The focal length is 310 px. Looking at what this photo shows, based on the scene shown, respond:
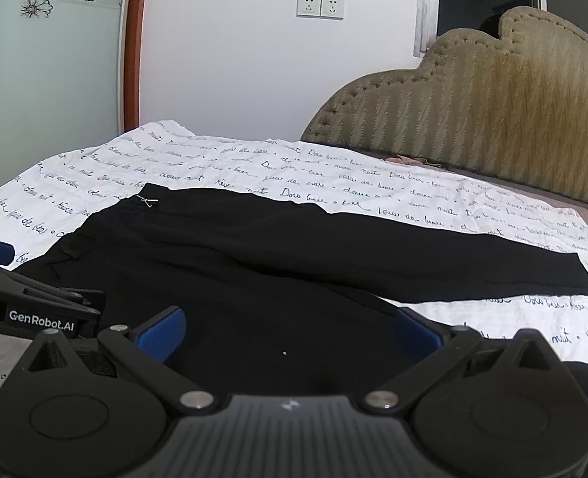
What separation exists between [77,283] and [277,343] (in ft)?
0.687

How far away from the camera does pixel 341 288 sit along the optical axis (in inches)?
12.12

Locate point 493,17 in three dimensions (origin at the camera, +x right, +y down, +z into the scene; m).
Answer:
(0.820, -0.896, 0.856)

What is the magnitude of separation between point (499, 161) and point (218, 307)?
47.30 inches

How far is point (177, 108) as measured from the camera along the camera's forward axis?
46.16 inches

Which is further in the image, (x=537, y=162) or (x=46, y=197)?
(x=537, y=162)

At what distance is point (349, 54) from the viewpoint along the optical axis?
0.993m

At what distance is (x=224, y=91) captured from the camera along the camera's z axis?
44.07 inches

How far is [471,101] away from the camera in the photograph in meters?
0.943

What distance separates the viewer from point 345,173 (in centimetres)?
64.7

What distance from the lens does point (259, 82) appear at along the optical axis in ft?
3.562

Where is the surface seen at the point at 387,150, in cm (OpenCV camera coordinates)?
(33.9, -31.8, 108.4)

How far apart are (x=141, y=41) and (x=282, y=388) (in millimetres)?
1421

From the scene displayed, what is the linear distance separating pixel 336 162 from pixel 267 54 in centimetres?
64.2

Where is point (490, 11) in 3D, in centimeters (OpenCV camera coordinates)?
(81.1, -92.4, 85.1)

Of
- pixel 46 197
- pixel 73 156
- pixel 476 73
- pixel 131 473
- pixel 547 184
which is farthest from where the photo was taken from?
pixel 547 184

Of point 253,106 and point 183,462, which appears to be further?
point 253,106

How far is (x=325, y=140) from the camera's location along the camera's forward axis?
1.106 m

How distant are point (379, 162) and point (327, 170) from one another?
0.171m

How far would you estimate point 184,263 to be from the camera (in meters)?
0.313

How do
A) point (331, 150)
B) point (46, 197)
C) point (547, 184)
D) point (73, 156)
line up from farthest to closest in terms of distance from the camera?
point (547, 184) → point (331, 150) → point (73, 156) → point (46, 197)

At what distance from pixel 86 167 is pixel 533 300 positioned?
2.630ft
